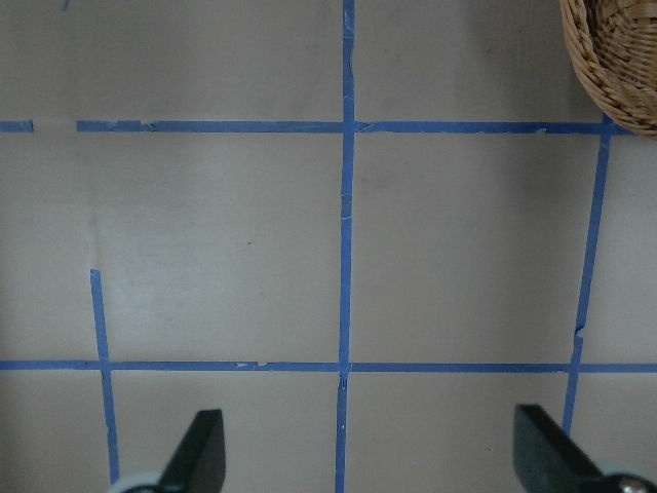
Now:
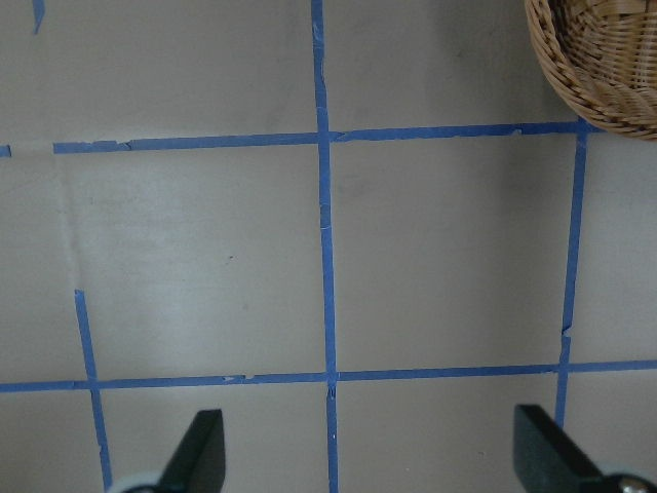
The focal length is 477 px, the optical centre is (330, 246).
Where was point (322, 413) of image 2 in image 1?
[332, 403]
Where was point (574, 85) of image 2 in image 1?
[604, 85]
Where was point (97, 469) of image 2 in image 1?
[103, 451]
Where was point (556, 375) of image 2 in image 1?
[567, 375]
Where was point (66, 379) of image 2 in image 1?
[77, 359]
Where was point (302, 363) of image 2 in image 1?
[315, 352]
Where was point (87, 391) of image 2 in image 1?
[98, 372]
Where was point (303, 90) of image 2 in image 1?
[330, 79]
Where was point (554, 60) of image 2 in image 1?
[586, 59]
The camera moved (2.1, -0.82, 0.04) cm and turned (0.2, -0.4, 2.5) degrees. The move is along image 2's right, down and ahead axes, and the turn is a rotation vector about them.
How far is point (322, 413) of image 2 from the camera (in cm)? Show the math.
In image 1: (332, 403)
Lens distortion: small
Without the rotation = (332, 403) rotated by (-0.2, 0.4, -2.5) degrees = (342, 405)
Disparity in x = 342 - 322 = 20 px
Pixels from centre = 342 - 330 = 12 px
Depth = (focal length * move right - pixels from centre * move ahead) / disparity = (477 * 2.1 - 12 * 0.04) / 20 = (1001.7 - 0.48) / 20 = 1001.22 / 20 = 50.1 cm
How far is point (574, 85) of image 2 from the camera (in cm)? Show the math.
In image 1: (604, 85)
Lens distortion: small
Without the rotation = (604, 85) rotated by (-0.2, 0.4, -2.5) degrees = (601, 74)
Disparity in x = 601 - 574 = 27 px
Pixels from centre = 601 - 330 = 271 px
Depth = (focal length * move right - pixels from centre * move ahead) / disparity = (477 * 2.1 - 271 * 0.04) / 27 = (1001.7 - 10.84) / 27 = 990.86 / 27 = 36.7 cm
